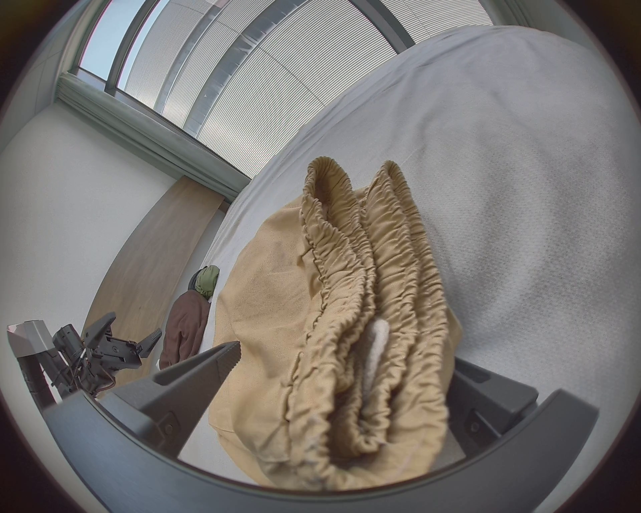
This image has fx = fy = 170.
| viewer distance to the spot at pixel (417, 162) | 12 cm |
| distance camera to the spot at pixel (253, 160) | 114 cm |
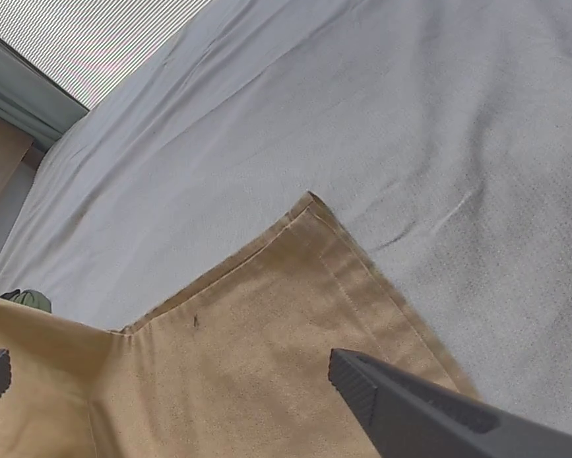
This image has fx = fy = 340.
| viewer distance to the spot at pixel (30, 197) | 91 cm |
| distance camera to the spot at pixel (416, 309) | 20 cm |
